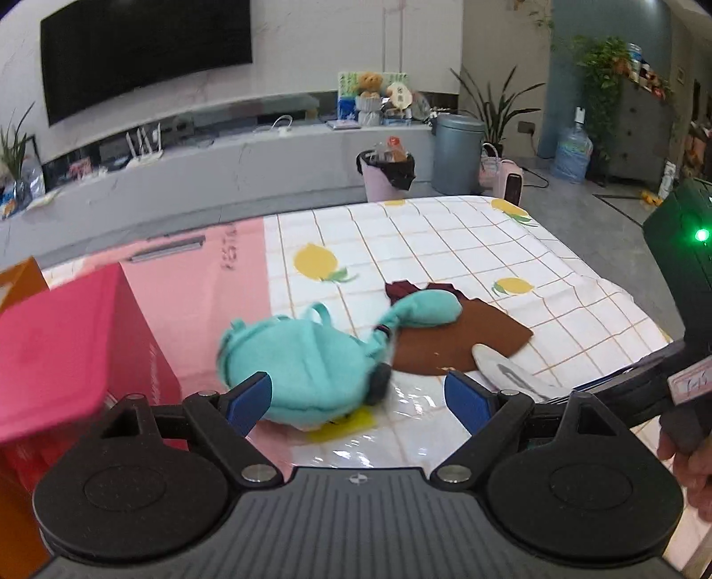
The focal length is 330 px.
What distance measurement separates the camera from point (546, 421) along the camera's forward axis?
8.3cm

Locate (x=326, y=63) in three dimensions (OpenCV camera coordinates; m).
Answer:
(-0.160, -1.194, 1.393)

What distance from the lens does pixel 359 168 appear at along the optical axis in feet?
4.454

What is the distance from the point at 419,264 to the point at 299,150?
4.246 ft

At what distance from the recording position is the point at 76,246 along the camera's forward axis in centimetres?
127.1

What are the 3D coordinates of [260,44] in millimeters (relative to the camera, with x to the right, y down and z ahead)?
(-479, -1241, 1233)

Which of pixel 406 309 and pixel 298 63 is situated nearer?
pixel 406 309

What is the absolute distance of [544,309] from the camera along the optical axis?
297 millimetres

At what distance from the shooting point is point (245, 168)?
1.407 metres

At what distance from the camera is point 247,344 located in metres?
0.220

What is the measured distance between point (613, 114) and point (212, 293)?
2.809m

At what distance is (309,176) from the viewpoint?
1.515m

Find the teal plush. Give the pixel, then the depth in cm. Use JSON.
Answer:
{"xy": [302, 369], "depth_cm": 20.6}

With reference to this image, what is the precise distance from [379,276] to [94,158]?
6.264 feet

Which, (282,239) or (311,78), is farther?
(311,78)

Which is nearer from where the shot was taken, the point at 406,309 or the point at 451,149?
the point at 406,309

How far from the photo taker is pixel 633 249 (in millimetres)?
1248

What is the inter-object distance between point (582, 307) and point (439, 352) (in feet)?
0.597
